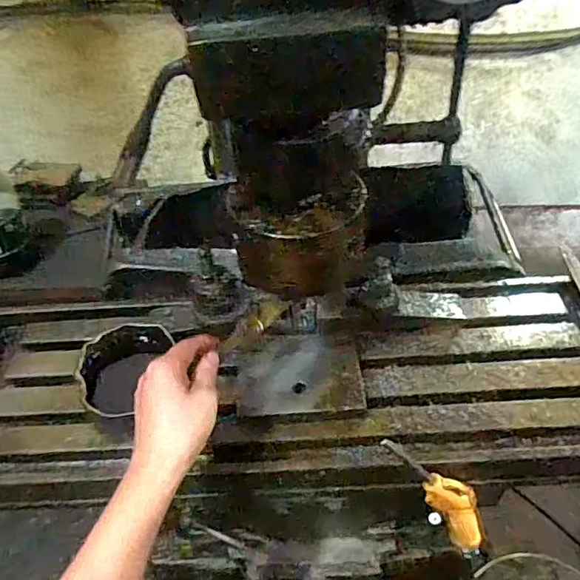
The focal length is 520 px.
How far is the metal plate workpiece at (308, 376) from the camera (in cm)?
55.0
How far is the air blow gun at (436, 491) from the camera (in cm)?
50.9
